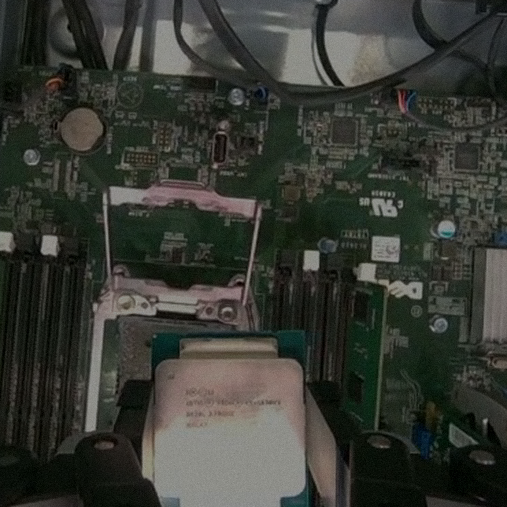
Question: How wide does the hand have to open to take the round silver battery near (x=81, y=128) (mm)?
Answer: about 23 mm

